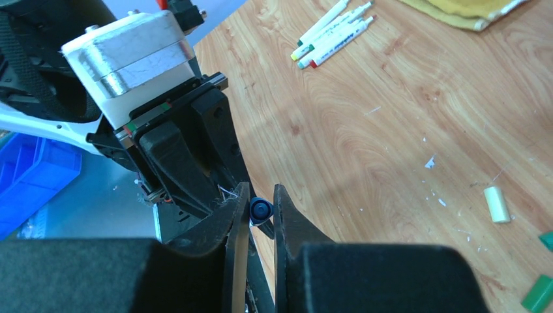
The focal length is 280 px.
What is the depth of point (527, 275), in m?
0.223
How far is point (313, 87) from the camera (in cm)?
39.5
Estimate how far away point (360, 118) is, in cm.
34.3
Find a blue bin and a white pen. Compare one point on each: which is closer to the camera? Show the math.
Blue bin: pixel (41, 161), depth ≈ 57.6 cm
White pen: pixel (342, 39), depth ≈ 38.9 cm
Comparison: 38.9 < 57.6
Closer: white pen
